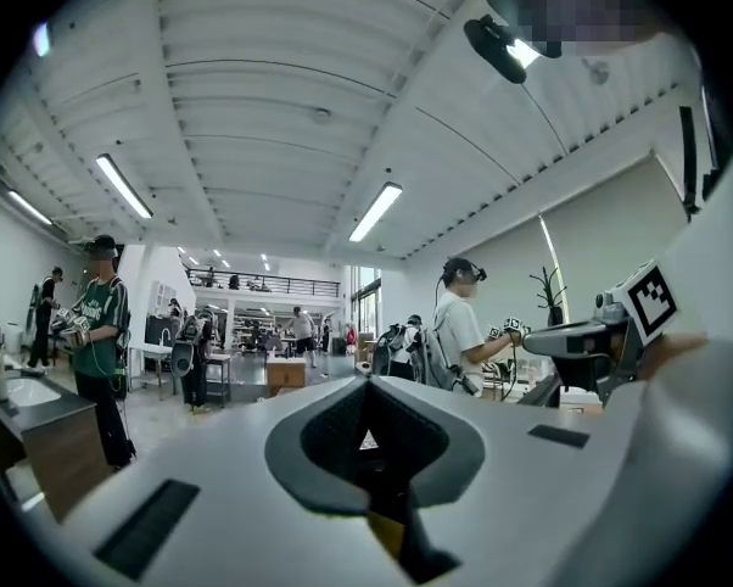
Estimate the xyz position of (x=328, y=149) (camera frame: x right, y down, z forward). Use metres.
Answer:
(-0.366, -1.378, 1.452)

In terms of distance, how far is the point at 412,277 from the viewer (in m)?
3.988

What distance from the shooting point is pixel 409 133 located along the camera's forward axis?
1.283 meters

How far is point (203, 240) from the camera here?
2.516 metres

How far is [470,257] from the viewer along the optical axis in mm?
2880

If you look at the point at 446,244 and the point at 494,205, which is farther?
the point at 446,244

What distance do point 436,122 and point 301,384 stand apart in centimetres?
365.1

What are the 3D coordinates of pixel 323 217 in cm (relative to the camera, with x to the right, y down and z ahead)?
(-63.9, -112.5, 254.4)

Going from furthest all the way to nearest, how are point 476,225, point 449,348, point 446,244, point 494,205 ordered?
point 446,244, point 476,225, point 494,205, point 449,348

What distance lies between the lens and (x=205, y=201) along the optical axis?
5.897 ft

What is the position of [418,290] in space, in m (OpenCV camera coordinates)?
(1.097, -0.062, 3.810)

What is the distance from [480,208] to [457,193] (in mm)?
609

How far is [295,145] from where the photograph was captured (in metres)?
1.373

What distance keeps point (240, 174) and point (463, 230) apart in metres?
3.262

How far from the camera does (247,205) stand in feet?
6.963

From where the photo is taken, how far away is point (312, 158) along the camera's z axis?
5.092 feet

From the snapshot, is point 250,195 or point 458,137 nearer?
point 458,137

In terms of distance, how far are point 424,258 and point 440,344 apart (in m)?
2.912

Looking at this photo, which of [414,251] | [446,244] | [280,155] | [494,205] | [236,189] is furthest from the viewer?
[414,251]

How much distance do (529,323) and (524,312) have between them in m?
0.163

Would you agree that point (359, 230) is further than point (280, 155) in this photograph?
Yes

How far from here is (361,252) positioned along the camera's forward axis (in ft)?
12.384

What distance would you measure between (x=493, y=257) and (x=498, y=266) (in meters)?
0.164
